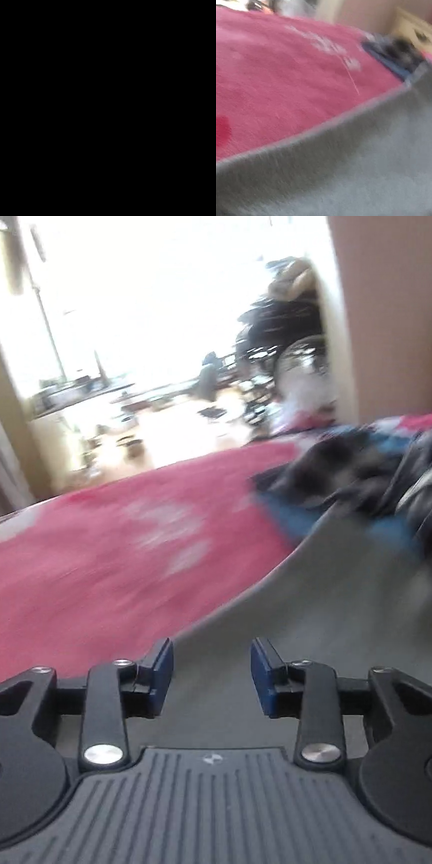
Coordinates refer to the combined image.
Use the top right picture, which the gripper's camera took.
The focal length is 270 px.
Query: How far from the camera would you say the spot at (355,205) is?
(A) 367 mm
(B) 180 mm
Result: (B) 180 mm
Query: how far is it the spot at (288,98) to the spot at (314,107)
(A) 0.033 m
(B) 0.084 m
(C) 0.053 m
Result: (A) 0.033 m
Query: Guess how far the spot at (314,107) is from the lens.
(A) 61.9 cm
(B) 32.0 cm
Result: (B) 32.0 cm
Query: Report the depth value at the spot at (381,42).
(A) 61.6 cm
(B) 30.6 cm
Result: (A) 61.6 cm
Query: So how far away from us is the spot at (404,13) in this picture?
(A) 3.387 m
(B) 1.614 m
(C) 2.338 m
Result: (B) 1.614 m
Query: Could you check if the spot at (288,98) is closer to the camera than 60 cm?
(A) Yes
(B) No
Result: (A) Yes
